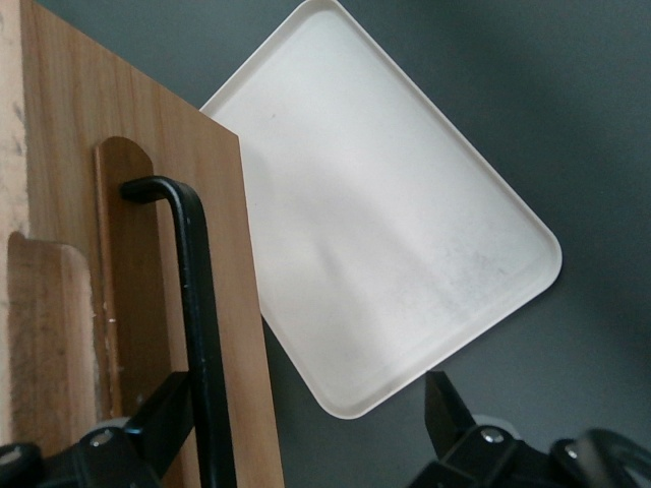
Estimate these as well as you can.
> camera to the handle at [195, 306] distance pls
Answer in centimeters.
13.9
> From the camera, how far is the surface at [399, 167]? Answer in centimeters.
38.8
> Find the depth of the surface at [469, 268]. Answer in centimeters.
36.0
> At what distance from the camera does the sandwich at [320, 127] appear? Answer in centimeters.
Can't see any sandwich
